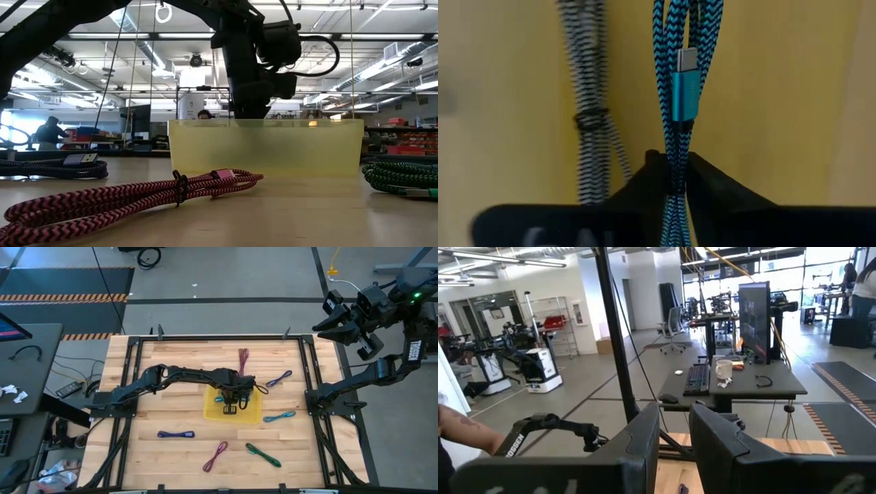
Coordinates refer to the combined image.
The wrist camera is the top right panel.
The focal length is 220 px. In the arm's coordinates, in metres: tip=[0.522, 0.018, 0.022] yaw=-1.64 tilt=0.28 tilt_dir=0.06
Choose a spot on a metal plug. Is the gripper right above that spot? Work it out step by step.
Metal plug: at (684, 90)
Spot straight below the gripper: (678, 164)
Error right in the picture ~ 0.001 m
Error up in the picture ~ 0.034 m
Picture right, in the arm's axes = (cos(yaw), sin(yaw)) = (cos(-1.64), sin(-1.64)) = (-0.069, -0.998)
Picture up, in the arm's axes = (-sin(yaw), cos(yaw)) = (0.998, -0.069)
Move = error right * picture right + error up * picture up = 0.001 * (-0.069, -0.998) + 0.034 * (0.998, -0.069) = (0.034, -0.003) m
Target = tip + move = (0.522, 0.018) + (0.034, -0.003) = (0.556, 0.015) m
Distance to move = sqrt(0.034**2 + (-0.003)**2) = 0.034 m
Lined up (within 0.02 m)? 0.034 >= 0.02, so no
